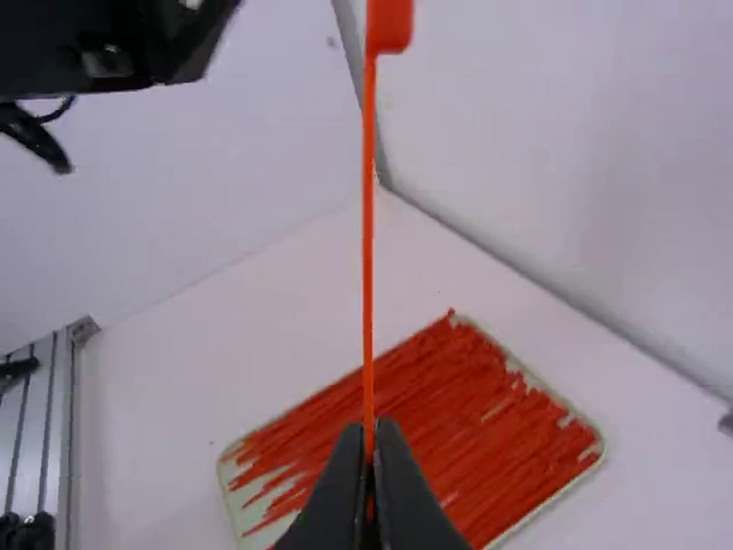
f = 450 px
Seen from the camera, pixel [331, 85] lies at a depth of 82.0 cm.
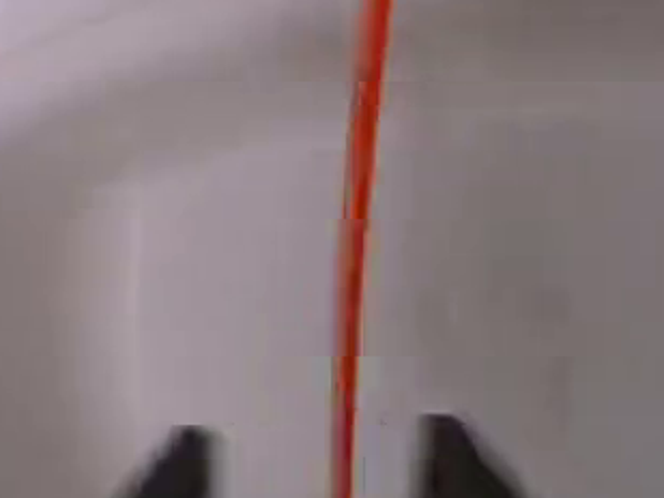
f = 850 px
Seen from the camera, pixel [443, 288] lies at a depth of 15.8 cm.
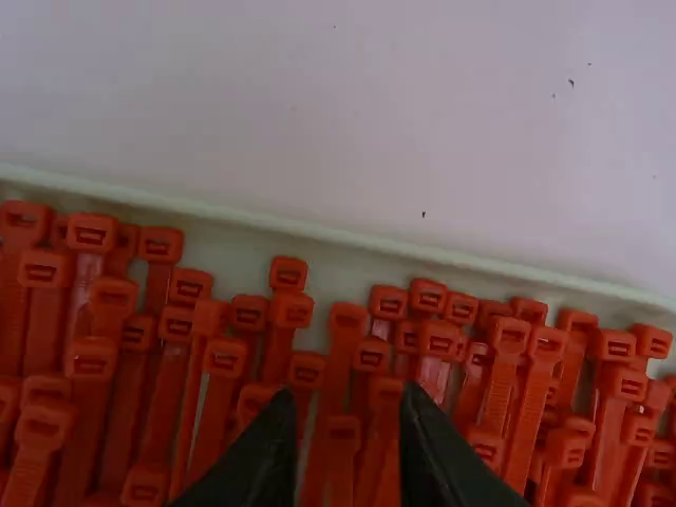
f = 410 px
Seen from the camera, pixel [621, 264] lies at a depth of 12.7 cm.
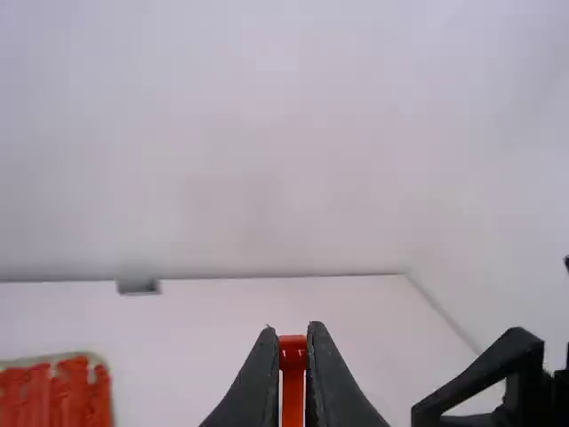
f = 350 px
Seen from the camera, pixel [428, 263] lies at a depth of 104.7 cm.
